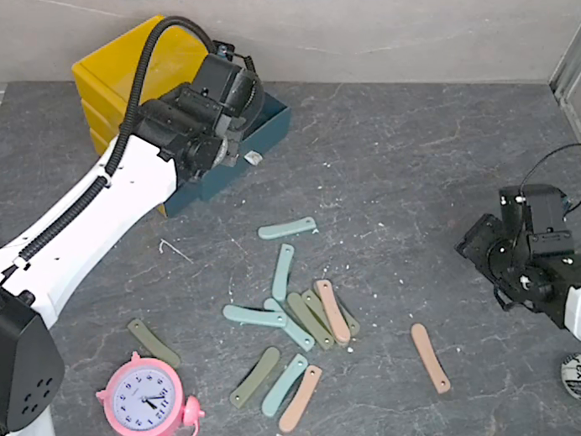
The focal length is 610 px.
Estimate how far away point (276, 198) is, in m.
1.063
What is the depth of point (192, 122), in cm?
58.7
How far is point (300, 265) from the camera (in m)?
0.981
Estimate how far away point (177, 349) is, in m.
0.894
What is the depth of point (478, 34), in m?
1.168
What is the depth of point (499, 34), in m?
1.174
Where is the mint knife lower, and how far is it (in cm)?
(272, 401), 84.4 cm
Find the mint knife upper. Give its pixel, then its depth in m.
(275, 230), 1.016 m
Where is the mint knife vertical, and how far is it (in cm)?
(281, 276), 96.4 cm
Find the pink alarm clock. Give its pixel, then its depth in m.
(145, 400), 0.822 m
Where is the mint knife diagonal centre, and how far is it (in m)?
(271, 305), 0.933 m
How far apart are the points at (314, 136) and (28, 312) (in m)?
0.769
